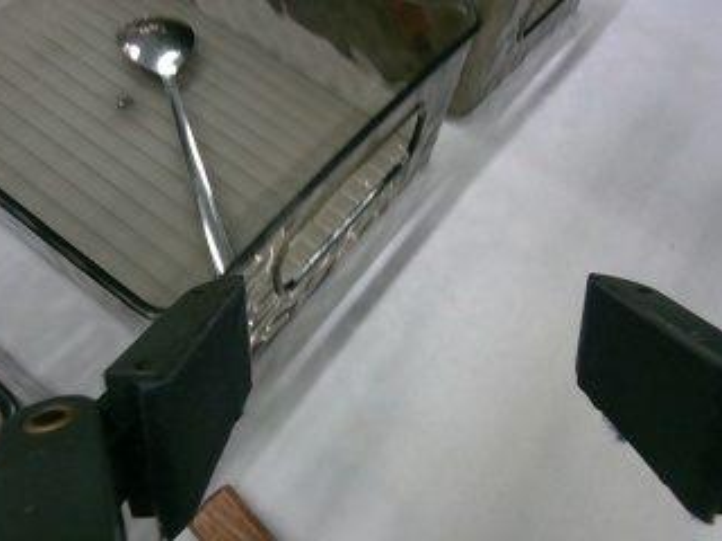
Quick one: the spot at (427, 463) nearer the lens than the spot at (348, 48)? (yes/no)
Yes.
What's the camera depth reading for the spot at (253, 352)?
Estimated at 17.9 cm.
Guess how far the tray wall at (350, 222) is from the lens.
The depth is 18.1 cm.
Range to the spot at (513, 127)?
About 25.8 cm.
